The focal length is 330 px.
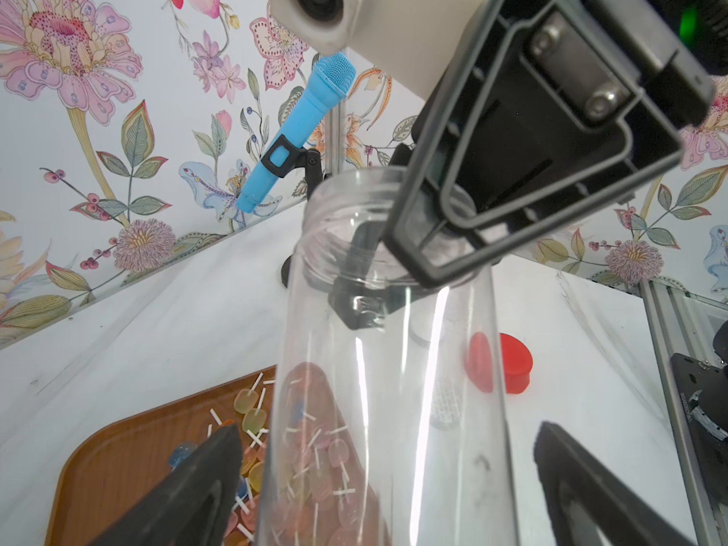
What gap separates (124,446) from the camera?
32.3cm

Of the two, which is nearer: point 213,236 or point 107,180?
point 107,180

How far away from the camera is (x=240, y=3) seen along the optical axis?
542 millimetres

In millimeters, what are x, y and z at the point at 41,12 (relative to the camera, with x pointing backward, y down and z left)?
(-369, -264, 345)

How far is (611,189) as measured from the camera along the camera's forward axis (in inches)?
2.97

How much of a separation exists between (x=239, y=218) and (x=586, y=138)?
0.682 metres

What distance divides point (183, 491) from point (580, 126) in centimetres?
12.7

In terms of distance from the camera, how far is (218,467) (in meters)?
0.092

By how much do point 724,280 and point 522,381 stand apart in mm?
496

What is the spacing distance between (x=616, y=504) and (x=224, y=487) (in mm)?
95

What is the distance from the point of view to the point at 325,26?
0.120 metres

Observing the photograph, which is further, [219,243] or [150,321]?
[219,243]

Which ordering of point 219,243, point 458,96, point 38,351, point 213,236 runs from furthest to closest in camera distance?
point 213,236
point 219,243
point 38,351
point 458,96

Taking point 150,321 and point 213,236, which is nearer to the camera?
point 150,321

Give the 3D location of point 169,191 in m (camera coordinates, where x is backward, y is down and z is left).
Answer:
(-0.546, -0.124, 0.310)

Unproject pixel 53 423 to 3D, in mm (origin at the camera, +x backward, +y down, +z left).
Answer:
(-343, 134, 295)

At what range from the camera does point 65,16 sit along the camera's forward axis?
1.260ft

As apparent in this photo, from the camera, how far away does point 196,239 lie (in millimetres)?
618

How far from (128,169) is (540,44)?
56.4cm

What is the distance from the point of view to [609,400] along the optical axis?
385 mm

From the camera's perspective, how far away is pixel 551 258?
68.5cm

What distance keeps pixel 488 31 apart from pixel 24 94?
0.519m

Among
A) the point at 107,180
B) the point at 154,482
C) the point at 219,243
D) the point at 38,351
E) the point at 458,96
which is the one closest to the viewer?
the point at 458,96
